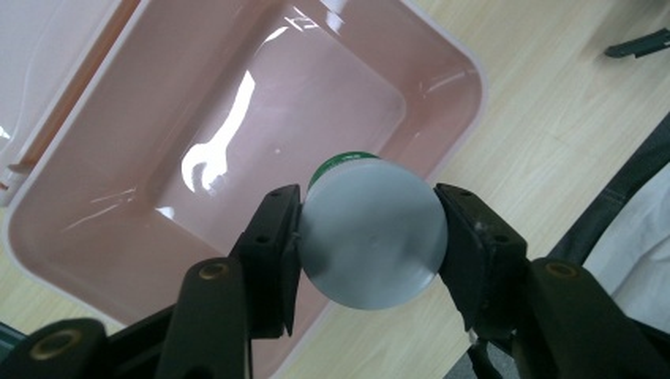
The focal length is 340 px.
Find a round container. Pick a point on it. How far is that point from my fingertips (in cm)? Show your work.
Where the fingertips would meet: pixel (364, 212), depth ~ 11.4 cm
Round container: pixel (373, 218), depth ~ 9.0 cm
Forward = object depth - fingertip depth = 9.0 - 11.4 = -2.4 cm
Right of the fingertips ~ 0.0 cm
Down from the fingertips ~ 0.0 cm
Distance = sqrt(forward**2 + right**2 + down**2) = sqrt((-2.4)**2 + 0.0**2 + 0.0**2) = 2.4 cm
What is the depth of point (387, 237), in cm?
9.1
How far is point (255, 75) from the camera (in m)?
0.277
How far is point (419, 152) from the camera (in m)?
0.223
